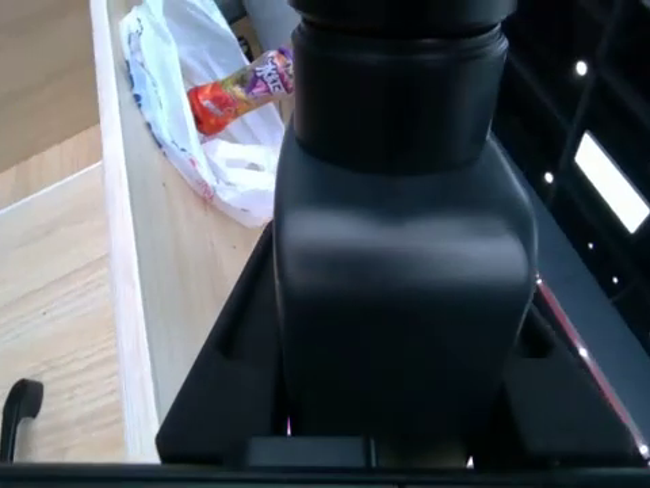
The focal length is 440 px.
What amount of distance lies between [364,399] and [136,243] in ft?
0.994

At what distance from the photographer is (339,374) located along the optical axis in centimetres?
7.2

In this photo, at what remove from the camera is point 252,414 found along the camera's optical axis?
2.79 inches

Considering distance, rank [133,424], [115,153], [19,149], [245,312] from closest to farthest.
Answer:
1. [245,312]
2. [133,424]
3. [115,153]
4. [19,149]

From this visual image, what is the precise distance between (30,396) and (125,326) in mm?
76

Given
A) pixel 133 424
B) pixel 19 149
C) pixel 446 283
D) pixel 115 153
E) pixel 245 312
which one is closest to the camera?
pixel 446 283

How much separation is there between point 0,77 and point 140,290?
1.004 meters

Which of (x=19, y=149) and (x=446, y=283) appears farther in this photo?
(x=19, y=149)

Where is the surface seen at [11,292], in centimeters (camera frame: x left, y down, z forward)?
(24.6, 3.8, 35.5)

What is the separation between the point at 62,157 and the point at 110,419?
110.7cm

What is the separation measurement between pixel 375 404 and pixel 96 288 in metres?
0.313

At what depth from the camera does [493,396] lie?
0.075m

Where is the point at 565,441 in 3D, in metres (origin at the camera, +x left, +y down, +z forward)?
(-0.037, 0.030, 0.067)

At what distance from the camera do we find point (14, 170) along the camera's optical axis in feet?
3.990

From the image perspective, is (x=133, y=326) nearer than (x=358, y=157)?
No

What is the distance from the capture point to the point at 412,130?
63 mm

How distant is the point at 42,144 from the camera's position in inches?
46.40

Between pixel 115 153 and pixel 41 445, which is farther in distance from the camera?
pixel 115 153

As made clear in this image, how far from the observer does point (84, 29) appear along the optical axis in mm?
976

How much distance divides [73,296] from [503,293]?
34.7 centimetres

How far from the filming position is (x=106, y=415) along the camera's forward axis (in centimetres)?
28.7

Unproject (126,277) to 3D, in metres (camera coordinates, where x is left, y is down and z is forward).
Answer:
(0.143, 0.024, 0.324)

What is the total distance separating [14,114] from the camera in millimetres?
1090
